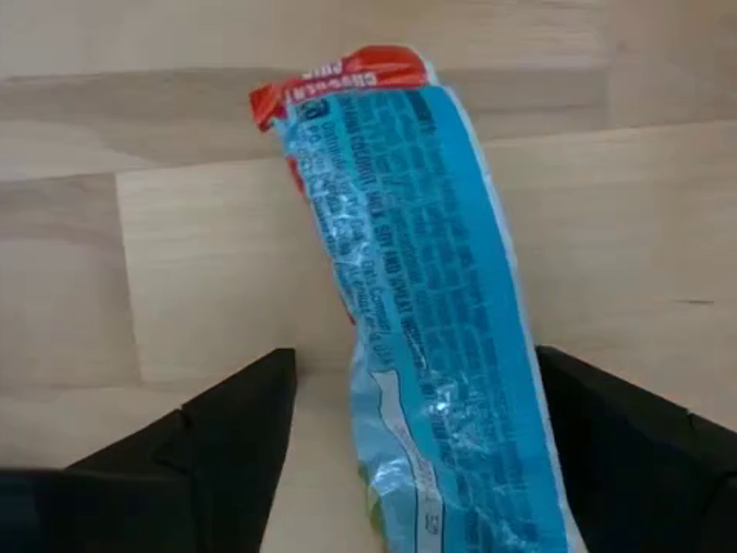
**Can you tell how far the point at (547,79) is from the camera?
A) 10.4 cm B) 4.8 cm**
A

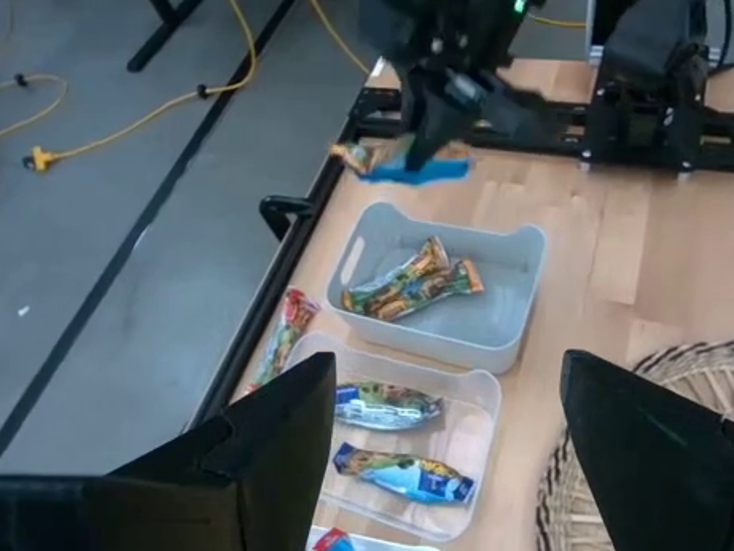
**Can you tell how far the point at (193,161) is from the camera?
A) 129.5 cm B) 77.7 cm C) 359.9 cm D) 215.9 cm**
D

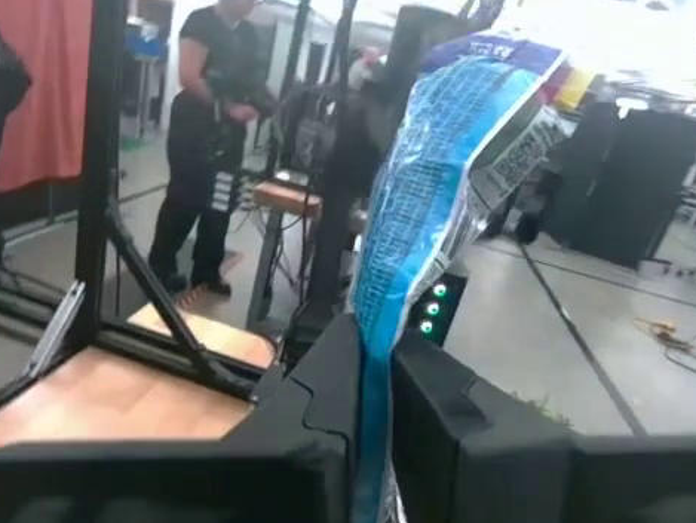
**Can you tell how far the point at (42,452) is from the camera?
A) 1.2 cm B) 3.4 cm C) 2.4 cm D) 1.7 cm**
B

